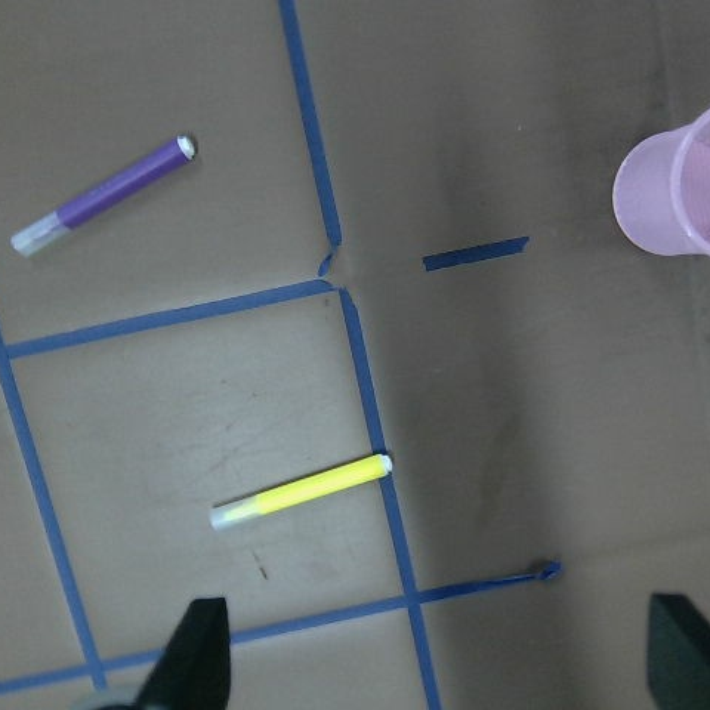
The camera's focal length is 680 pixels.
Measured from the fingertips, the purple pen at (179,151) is 37 centimeters away.
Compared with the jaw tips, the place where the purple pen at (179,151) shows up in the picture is higher.
